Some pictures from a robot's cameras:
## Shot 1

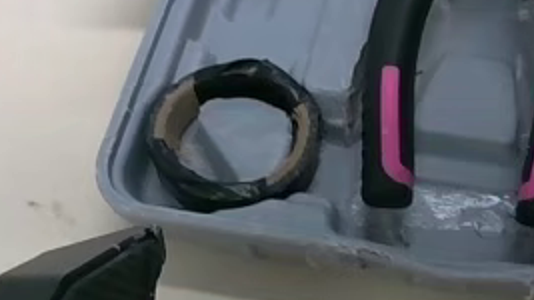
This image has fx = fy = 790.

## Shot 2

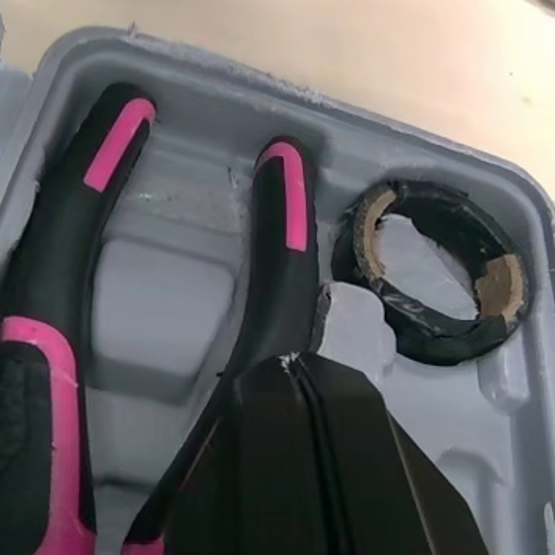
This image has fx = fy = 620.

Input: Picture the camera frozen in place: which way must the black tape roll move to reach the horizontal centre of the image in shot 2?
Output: left
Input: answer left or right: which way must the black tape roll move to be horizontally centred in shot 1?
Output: right
